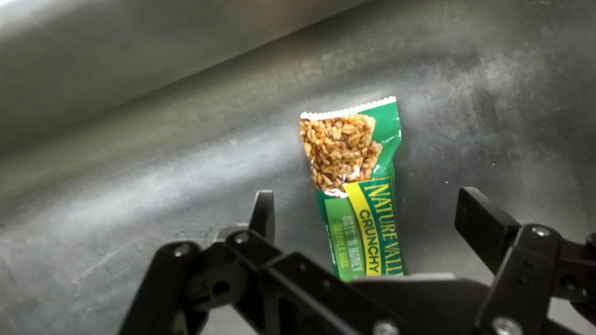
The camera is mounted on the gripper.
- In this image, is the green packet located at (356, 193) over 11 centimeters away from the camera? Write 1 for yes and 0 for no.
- 1
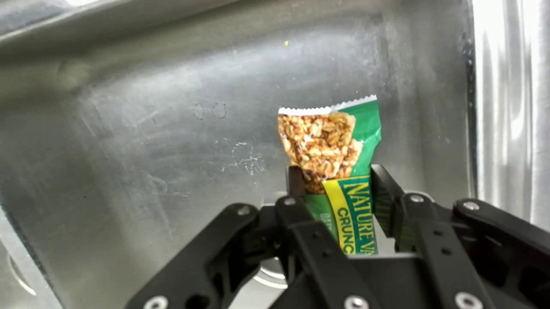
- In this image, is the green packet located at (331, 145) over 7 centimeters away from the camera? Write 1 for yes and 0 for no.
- 1
